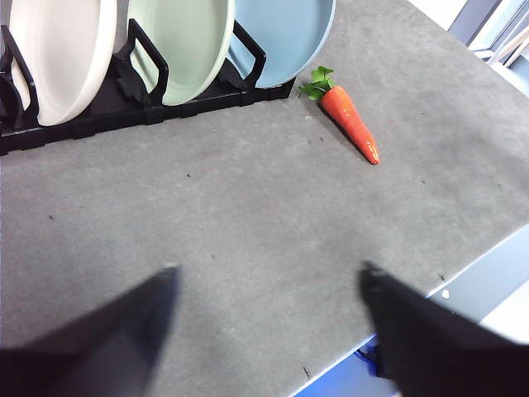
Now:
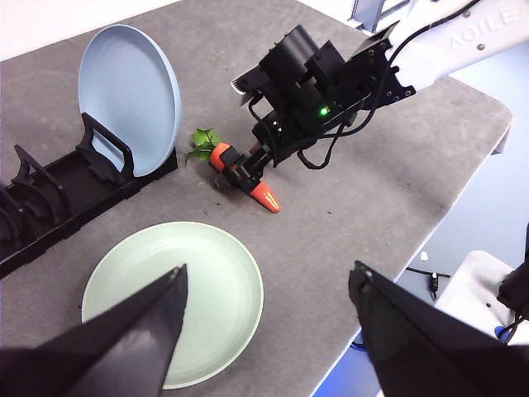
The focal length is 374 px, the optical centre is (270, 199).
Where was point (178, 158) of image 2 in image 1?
[293, 89]
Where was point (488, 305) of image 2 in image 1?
out of view
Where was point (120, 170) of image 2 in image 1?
[244, 77]
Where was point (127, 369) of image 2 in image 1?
on the gripper
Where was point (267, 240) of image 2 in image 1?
[362, 183]
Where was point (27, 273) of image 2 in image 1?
[145, 132]
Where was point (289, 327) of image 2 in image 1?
[375, 261]
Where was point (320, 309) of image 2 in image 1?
[405, 257]
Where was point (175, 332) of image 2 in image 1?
on the gripper
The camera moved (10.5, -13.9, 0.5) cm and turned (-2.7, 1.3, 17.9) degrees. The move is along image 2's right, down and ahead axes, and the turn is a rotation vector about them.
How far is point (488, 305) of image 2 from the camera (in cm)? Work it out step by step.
Match in image 1: out of view, so can't triangulate
Depth by eye ≈ 48.8 cm
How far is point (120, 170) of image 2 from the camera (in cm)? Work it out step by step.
Match in image 1: (244, 77)
Lens distortion: small
Without the rotation = (244, 77) rotated by (2.7, -1.3, -17.9) degrees = (195, 73)
Disparity in y = 73 − 170 = -97 px
Pixels from centre = 73 − 199 = -126 px
Depth = (focal length × move down − pixels from centre × move ahead) / disparity = (374 × (-13.9) − (-126) × 0.5) / (-97) = (-5198.6 − (-63)) / (-97) = -5135.6 / (-97) = 52.9 cm
